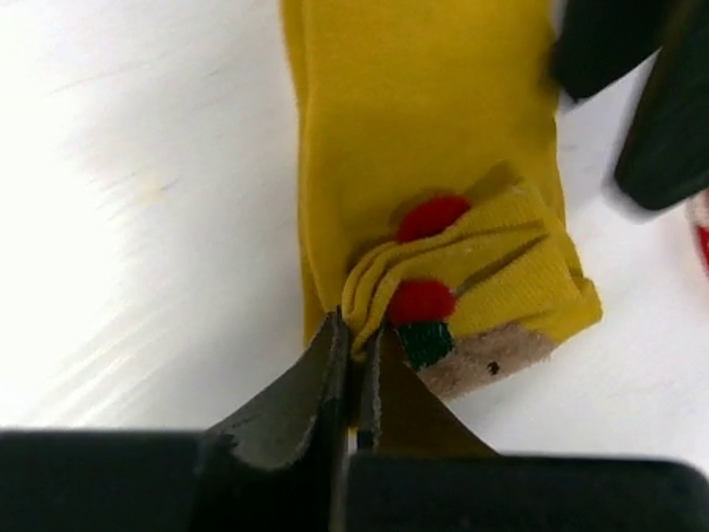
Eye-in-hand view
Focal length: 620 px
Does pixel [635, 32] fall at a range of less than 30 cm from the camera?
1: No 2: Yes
2
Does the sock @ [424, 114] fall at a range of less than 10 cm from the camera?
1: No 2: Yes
1
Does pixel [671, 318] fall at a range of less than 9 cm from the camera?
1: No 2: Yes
1
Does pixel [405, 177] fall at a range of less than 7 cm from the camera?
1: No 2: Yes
1
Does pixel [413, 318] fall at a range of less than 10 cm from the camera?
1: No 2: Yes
1
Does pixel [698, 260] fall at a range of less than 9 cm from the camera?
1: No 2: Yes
1
